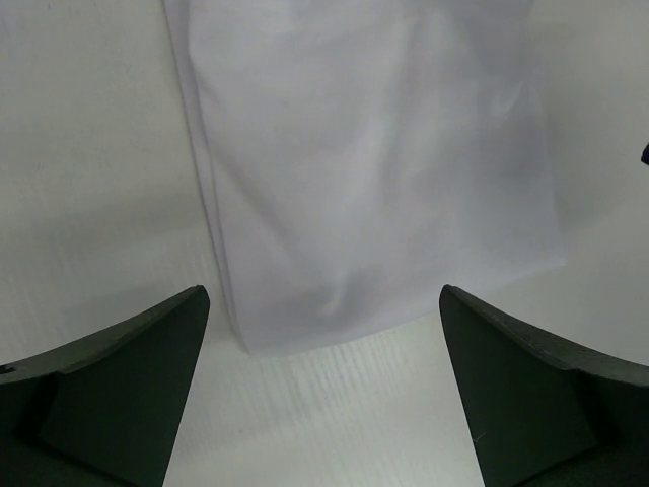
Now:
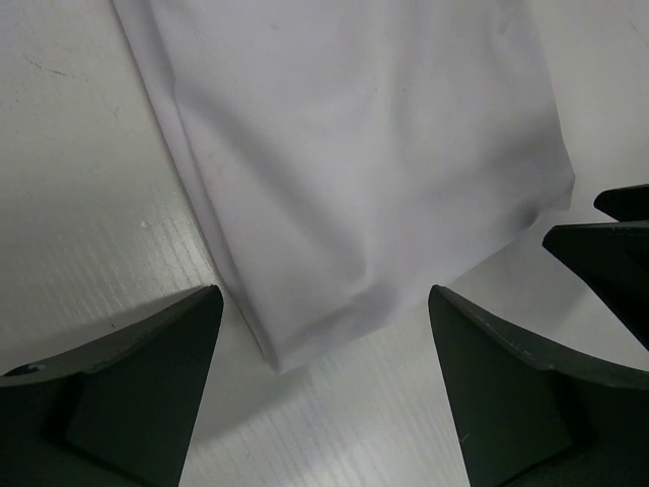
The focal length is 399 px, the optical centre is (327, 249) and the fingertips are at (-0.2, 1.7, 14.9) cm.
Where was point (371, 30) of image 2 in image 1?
[368, 107]
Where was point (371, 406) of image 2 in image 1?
[346, 405]
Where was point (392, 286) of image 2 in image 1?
[364, 309]
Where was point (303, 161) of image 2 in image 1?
[296, 205]
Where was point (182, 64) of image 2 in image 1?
[213, 133]
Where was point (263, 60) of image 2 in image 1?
[272, 130]
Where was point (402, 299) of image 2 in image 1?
[372, 320]
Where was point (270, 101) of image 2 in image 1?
[274, 160]
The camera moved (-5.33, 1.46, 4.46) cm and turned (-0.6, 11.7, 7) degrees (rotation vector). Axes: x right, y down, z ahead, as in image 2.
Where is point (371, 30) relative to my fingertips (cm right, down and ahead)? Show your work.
Match in image 1: (368, 107)
Lens distortion: small
Without the rotation = (368, 107) rotated by (0.6, -11.7, -7) degrees = (268, 103)
Disparity in x = 268 - 371 = -103 px
Pixels from centre = 268 - 327 = -59 px
Depth = (focal length · move right - pixels from centre · move ahead) / disparity = (399 · (-5.33) - (-59) · 4.46) / (-103) = (-2126.67 - (-263.14)) / (-103) = -1863.53 / (-103) = 18.1 cm
Right of the camera = (x - centre x) · depth / focal length = (371 - 327) · 18.1 / 399 = 2.0 cm
Down from the camera = (y - centre y) · depth / focal length = (30 - 249) · 18.1 / 399 = -9.9 cm
From the fingertips = (right, down, depth) - fingertips = (2.0, -9.9, 18.1) - (-0.2, 1.7, 14.9) = (2.2, -11.6, 3.2) cm
Between the fingers? no
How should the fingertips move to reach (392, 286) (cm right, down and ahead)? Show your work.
Match in image 1: (364, 309)
Lens distortion: small
Without the rotation = (364, 309) rotated by (0.6, -11.7, -7) degrees = (289, 305)
Disparity in x = 289 - 392 = -103 px
Pixels from centre = 289 - 327 = -38 px
Depth = (focal length · move right - pixels from centre · move ahead) / disparity = (399 · (-5.33) - (-38) · 4.46) / (-103) = (-2126.67 - (-169.48)) / (-103) = -1957.19 / (-103) = 19.0 cm
Right of the camera = (x - centre x) · depth / focal length = (392 - 327) · 19.0 / 399 = 3.1 cm
Down from the camera = (y - centre y) · depth / focal length = (286 - 249) · 19.0 / 399 = 1.8 cm
From the fingertips = (right, down, depth) - fingertips = (3.1, 1.8, 19.0) - (-0.2, 1.7, 14.9) = (3.3, 0.1, 4.1) cm
Between the fingers? no
